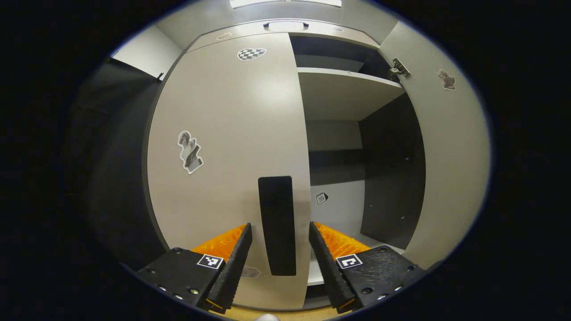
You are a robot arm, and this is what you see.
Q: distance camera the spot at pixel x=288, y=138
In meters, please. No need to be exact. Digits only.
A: 0.17
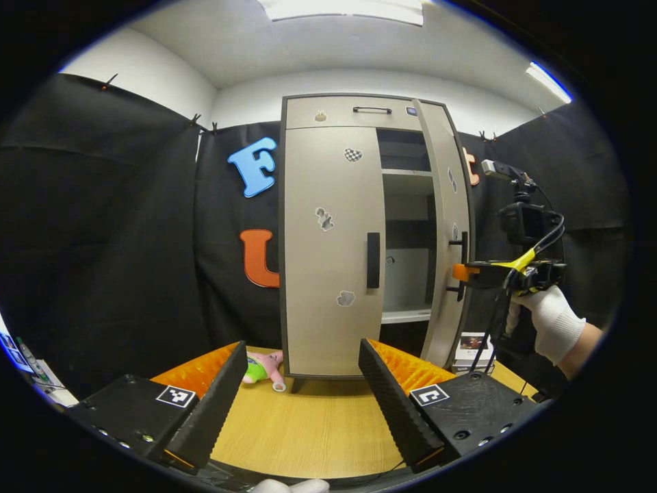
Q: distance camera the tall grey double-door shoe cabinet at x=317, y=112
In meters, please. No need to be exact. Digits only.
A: 0.52
